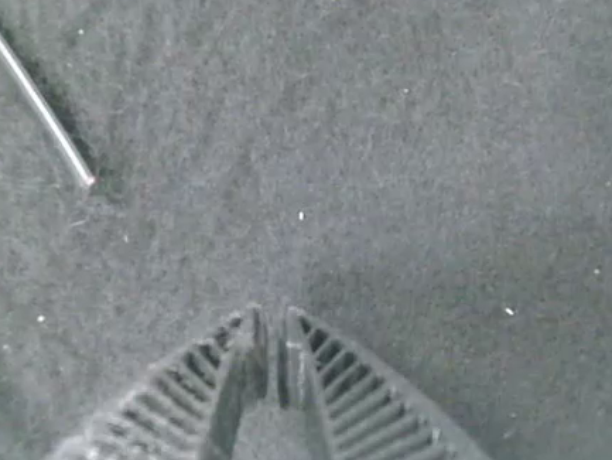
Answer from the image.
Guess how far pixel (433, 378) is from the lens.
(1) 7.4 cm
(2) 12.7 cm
(2) 12.7 cm
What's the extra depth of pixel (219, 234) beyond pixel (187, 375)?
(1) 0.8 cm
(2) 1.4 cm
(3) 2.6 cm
(3) 2.6 cm
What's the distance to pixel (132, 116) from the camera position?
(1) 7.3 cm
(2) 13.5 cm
(2) 13.5 cm
